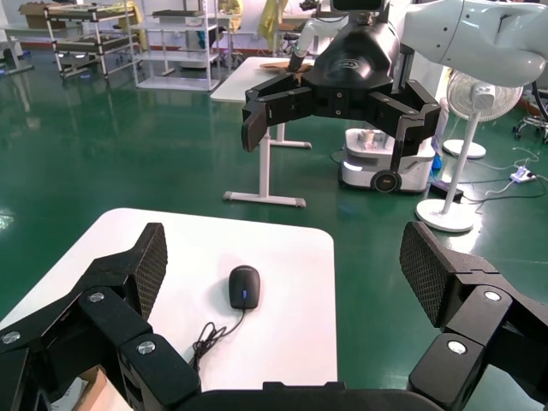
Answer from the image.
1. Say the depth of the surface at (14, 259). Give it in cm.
188.7 centimetres
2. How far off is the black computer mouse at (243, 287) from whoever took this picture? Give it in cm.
66.9 centimetres
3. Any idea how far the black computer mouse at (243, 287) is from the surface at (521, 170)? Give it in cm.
280.2 centimetres
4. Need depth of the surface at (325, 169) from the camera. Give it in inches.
109.1 inches
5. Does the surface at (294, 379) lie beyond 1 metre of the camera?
no
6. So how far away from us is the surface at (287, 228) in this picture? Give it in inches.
36.0 inches
